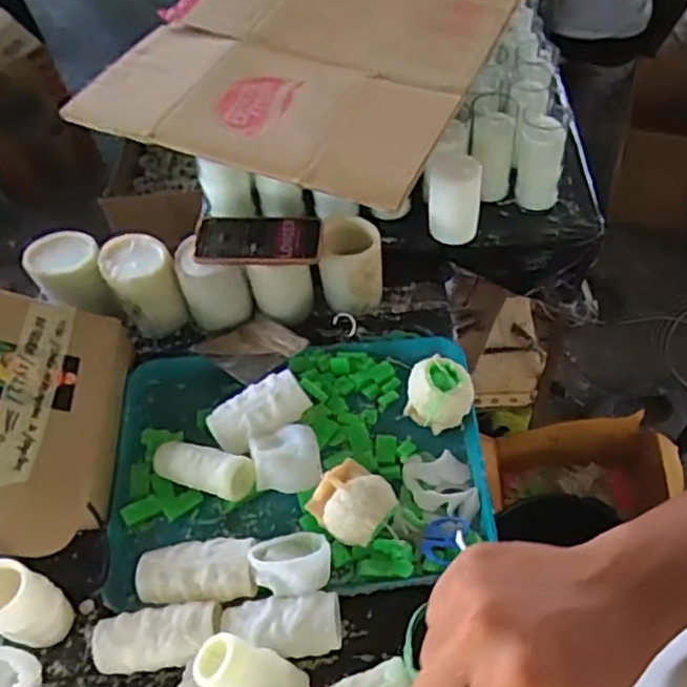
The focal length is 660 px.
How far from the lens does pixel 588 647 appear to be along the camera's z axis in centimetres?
24.4

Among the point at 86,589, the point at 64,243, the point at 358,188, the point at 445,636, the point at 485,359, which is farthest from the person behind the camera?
the point at 485,359

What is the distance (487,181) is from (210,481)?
0.59 meters

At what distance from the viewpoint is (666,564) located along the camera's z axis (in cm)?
28.2

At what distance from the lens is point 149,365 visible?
0.93m

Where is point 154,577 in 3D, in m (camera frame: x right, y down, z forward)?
(-0.192, 0.247, 0.697)

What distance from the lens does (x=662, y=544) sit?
0.953 feet

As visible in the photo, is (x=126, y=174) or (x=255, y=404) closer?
(x=255, y=404)

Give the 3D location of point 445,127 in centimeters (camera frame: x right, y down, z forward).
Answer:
(14.6, -28.2, 94.3)

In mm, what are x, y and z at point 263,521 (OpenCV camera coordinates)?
(-91, 213, 777)

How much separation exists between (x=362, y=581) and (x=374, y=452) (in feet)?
0.54

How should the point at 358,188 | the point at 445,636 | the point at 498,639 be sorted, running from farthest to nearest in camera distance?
the point at 358,188
the point at 445,636
the point at 498,639

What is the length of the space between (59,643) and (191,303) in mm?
435

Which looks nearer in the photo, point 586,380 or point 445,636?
point 445,636

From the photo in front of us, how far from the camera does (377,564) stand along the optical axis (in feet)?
2.36

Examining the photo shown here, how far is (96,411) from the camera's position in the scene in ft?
2.69

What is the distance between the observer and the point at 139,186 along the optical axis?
5.850ft

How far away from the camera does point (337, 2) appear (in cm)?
105.1

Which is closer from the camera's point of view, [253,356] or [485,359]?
[253,356]

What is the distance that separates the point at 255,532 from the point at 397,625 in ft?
0.65

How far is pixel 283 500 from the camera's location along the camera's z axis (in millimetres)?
783

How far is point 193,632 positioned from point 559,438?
93.8 centimetres

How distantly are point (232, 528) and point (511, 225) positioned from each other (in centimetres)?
58.8
